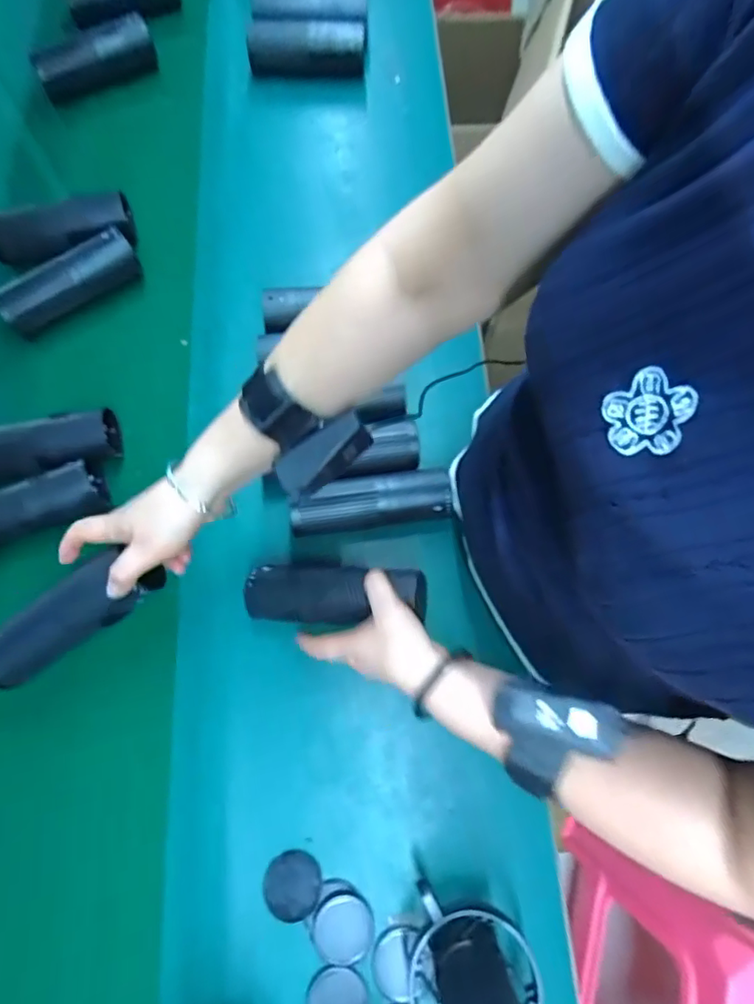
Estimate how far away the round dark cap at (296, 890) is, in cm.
46.5
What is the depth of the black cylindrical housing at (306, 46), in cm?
76.4
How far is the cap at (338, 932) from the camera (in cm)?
45.7
